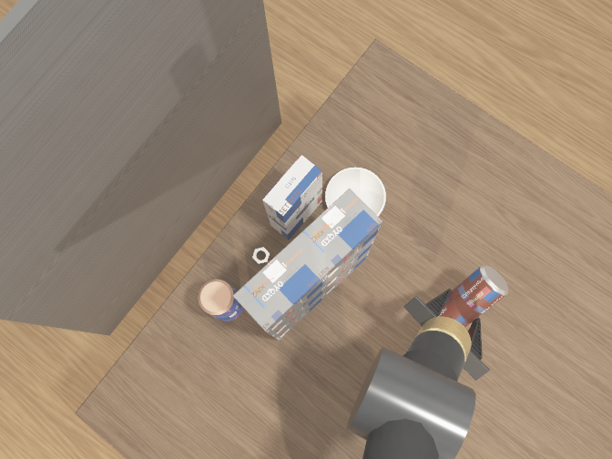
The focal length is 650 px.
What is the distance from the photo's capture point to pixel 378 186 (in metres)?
1.093

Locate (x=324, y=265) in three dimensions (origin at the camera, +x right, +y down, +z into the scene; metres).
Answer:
(0.023, 0.044, 0.796)

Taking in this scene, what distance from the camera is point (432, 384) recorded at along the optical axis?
0.676 meters

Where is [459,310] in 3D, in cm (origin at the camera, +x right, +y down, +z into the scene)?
(21.9, 11.5, 93.7)

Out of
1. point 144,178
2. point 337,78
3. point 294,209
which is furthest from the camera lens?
point 337,78

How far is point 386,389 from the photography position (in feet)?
2.179

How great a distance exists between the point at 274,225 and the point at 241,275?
0.103m

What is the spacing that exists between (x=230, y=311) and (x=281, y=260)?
208mm

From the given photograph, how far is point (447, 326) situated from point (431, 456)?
21.4cm

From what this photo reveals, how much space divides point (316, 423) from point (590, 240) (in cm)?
54.0

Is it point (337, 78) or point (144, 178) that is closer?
point (144, 178)

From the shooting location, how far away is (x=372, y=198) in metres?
1.104

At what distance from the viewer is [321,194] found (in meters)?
1.054

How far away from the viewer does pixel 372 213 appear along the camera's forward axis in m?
0.808

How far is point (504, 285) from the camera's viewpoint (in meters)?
0.931

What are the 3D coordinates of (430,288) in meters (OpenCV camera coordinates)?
(0.204, 0.097, 1.076)

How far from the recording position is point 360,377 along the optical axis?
1.049 m

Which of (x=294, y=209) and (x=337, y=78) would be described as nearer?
(x=294, y=209)

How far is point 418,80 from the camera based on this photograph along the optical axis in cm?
115.3

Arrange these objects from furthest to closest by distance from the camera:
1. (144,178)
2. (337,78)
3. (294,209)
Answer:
1. (337,78)
2. (144,178)
3. (294,209)

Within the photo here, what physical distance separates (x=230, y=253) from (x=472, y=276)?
399 mm

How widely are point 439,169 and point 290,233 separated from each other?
279mm
